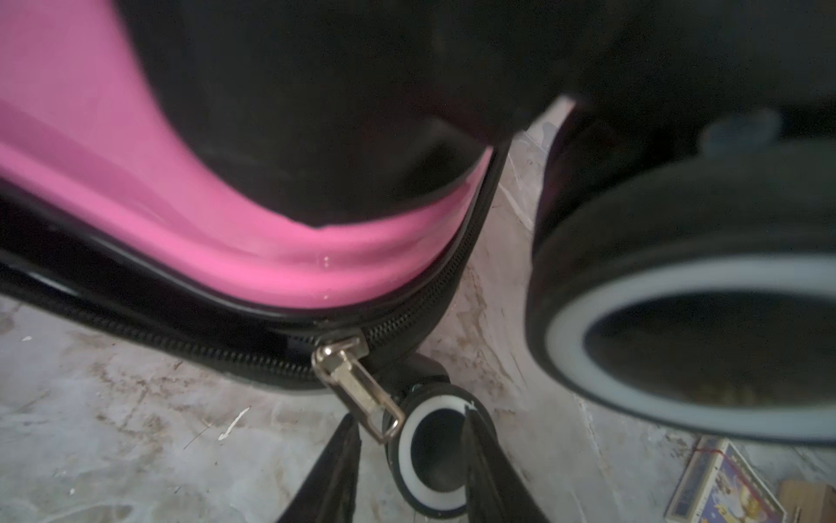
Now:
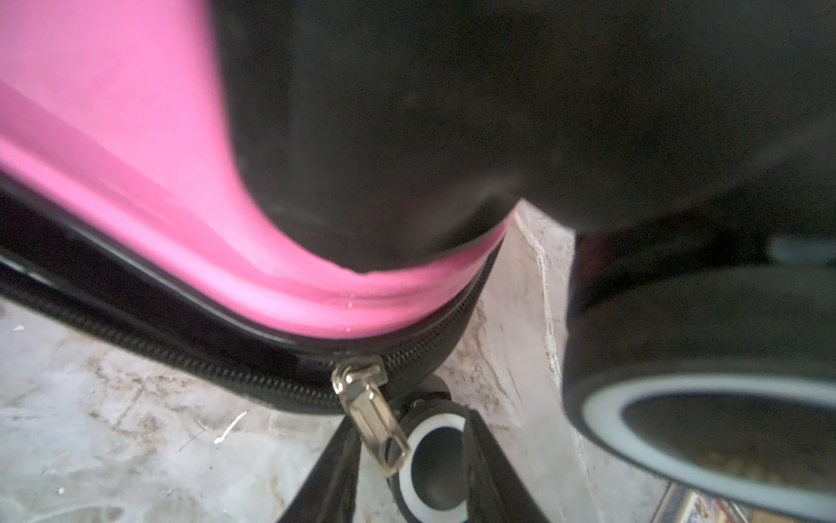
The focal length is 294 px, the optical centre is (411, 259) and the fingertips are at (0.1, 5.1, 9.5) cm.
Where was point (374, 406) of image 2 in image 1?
[356, 378]
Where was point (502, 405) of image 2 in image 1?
[507, 389]
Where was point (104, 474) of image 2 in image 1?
[113, 474]
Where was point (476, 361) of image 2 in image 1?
[478, 347]
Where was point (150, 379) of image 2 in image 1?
[154, 381]
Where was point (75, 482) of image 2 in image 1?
[85, 482]
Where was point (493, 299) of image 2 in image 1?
[493, 285]
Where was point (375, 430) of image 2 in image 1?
[359, 398]
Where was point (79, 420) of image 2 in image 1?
[87, 423]
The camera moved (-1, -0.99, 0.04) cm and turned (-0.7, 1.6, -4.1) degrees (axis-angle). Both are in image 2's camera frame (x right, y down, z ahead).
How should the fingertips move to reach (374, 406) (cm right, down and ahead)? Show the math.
In image 1: (356, 378)
Lens distortion: small
Without the rotation = (356, 378) rotated by (0.7, -1.6, 4.1) degrees = (339, 370)
Disparity in y = 370 - 406 = -36 px
Pixels from centre = 370 - 259 = 111 px
Depth = (focal length * move down - pixels from centre * move ahead) / disparity = (294 * (-0.99) - 111 * 0.04) / (-36) = (-291.06 - 4.44) / (-36) = -295.5 / (-36) = 8.2 cm
Right of the camera ~ -1.0 cm
Down from the camera ~ 3.8 cm
From the fingertips = (right, down, depth) - fingertips = (-1.0, 3.8, 8.2) - (0.1, 5.1, 9.5) = (-1.1, -1.3, -1.3) cm
Is that point where the fingertips would close? maybe
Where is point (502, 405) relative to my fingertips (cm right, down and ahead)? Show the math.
In image 1: (507, 389)
Lens distortion: small, but non-square pixels can throw off triangulation
Depth by eye ~ 22.0 cm
Right of the camera ~ 6.8 cm
Down from the camera ~ 10.1 cm
From the fingertips = (right, down, depth) - fingertips = (6.8, 10.1, 22.0) - (0.1, 5.1, 9.5) = (6.7, 5.0, 12.5) cm
Is that point where the fingertips would close? no
